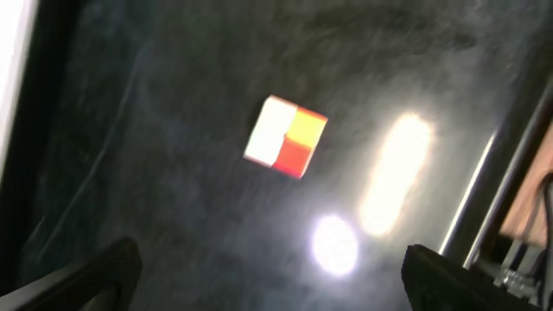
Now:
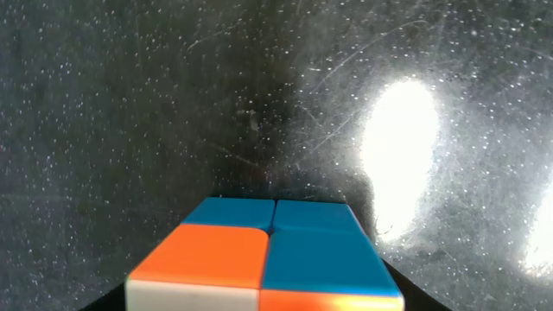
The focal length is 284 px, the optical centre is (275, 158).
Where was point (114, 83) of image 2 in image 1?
[250, 64]
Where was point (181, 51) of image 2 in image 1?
[277, 56]
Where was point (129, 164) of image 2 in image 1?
[250, 95]
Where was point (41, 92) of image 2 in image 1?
[221, 64]
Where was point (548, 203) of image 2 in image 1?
[401, 128]
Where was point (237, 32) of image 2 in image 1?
[298, 52]
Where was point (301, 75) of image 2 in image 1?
[319, 71]
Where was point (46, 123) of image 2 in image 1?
[221, 76]
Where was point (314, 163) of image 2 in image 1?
[319, 103]
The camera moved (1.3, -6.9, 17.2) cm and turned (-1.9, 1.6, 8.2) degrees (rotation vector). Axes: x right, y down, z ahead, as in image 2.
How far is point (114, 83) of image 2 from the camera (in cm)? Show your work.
Same point in image 1: (250, 64)
Lens distortion: small
Without the rotation = (250, 64) rotated by (1.9, -1.6, -8.2) degrees = (228, 58)
Shift in x = 228 - 114 = 114 px
Pixels from centre = 228 - 275 = -47 px
Depth = (focal length × move right - pixels from centre × move ahead) / shift = (284 × 1.3 - (-47) × 17.2) / 114 = (369.2 - (-808.4)) / 114 = 1177.6 / 114 = 10.3 cm
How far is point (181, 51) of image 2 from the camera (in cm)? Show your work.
Same point in image 1: (277, 56)
Lens distortion: small
Without the rotation = (277, 56) rotated by (1.9, -1.6, -8.2) degrees = (254, 47)
Shift in x = 254 - 181 = 73 px
Pixels from centre = 254 - 275 = -21 px
Depth = (focal length × move right - pixels from centre × move ahead) / shift = (284 × 1.3 - (-21) × 17.2) / 73 = (369.2 - (-361.2)) / 73 = 730.4 / 73 = 10.0 cm
